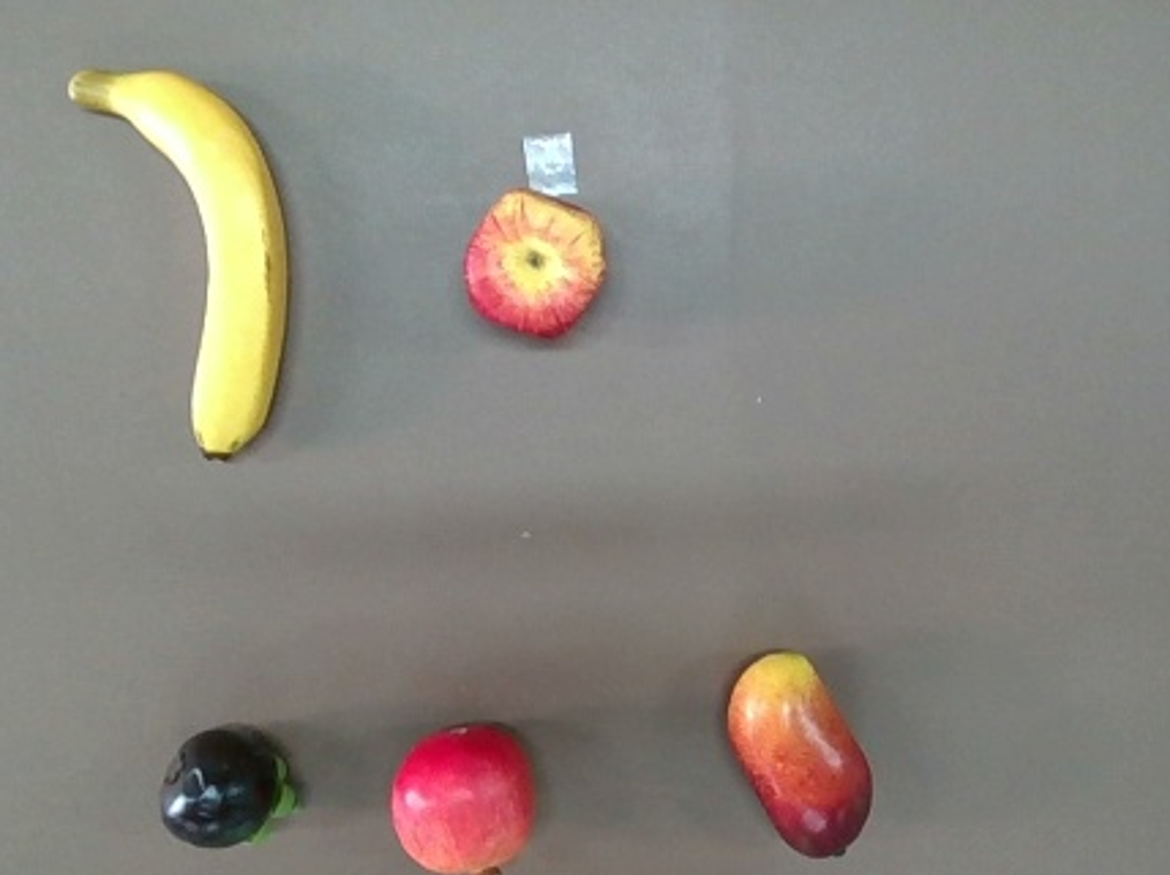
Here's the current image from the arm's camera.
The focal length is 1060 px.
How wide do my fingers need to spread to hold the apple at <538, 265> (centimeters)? 6.2
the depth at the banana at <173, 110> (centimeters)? 49.1
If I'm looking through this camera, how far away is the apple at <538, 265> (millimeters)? 506
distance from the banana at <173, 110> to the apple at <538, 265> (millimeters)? 184
